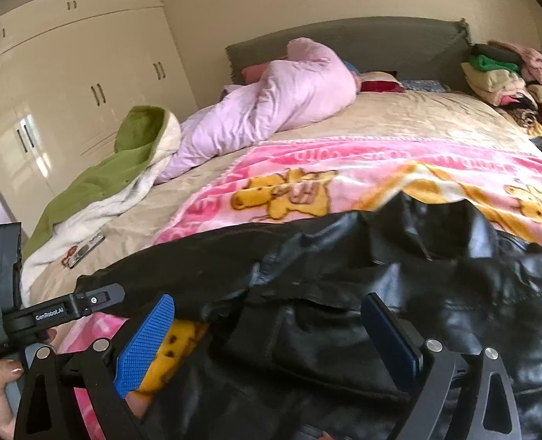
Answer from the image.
Based on this photo, what's the distance between the quilt @ (269, 104) and the spot at pixel (328, 267) in centimetres? A rough figure will do. Return JSON.
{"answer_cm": 69}

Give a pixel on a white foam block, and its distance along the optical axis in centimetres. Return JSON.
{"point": null, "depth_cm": null}

Tell me how far into the scene the jacket @ (346, 285) sits, measured from the camera. In centimetres, please. A rough figure will do. Return JSON.
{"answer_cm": 22}

Need depth of the blanket @ (346, 170) from the camera. In centimetres, please. A rough figure will do. Return JSON.
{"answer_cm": 47}

